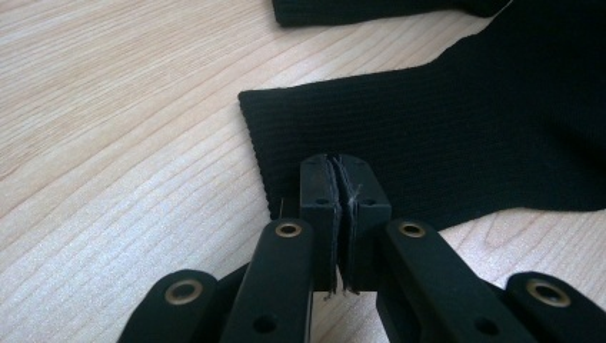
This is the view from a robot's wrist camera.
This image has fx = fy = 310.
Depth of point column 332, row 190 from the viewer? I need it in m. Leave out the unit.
0.080

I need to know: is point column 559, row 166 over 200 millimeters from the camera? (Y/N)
N

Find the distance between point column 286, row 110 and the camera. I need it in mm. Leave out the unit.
120

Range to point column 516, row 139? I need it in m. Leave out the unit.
0.132

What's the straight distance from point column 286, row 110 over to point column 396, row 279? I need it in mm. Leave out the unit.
77

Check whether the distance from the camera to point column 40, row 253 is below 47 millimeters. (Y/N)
N

